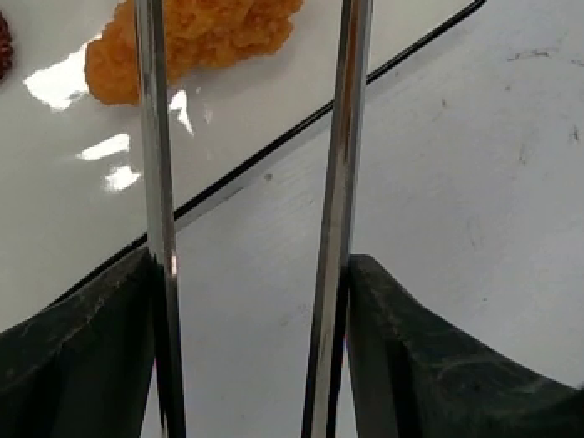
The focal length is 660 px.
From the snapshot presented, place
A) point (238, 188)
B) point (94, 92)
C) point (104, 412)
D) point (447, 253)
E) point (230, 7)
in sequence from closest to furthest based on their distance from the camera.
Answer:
point (104, 412) < point (230, 7) < point (94, 92) < point (238, 188) < point (447, 253)

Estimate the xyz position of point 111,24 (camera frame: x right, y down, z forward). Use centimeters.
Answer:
(-5.1, -5.5, 18.3)

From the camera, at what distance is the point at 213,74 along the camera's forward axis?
0.203 m

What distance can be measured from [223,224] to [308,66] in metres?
0.064

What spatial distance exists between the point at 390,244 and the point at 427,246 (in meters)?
0.015

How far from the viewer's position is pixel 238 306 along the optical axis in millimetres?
243

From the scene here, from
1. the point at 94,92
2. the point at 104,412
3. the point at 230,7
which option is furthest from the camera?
the point at 94,92

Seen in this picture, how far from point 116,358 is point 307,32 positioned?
0.127 meters

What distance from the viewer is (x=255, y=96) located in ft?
0.678

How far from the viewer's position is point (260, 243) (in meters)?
0.237

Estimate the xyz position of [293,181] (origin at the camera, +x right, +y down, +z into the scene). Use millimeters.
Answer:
(0, -13, 232)

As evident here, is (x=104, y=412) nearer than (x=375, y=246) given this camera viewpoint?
Yes

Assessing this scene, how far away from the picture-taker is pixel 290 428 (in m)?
0.262

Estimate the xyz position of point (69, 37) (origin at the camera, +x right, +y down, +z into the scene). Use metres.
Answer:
(-0.067, -0.055, 0.195)

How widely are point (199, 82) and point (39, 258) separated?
77mm

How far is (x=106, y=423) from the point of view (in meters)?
0.106

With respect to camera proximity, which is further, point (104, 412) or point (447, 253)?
point (447, 253)

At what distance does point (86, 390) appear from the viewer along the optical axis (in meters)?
0.095

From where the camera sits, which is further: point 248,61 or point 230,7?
point 248,61

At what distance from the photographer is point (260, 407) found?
25.7cm

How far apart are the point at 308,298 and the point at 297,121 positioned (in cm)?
7.1

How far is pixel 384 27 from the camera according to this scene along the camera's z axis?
0.660 feet
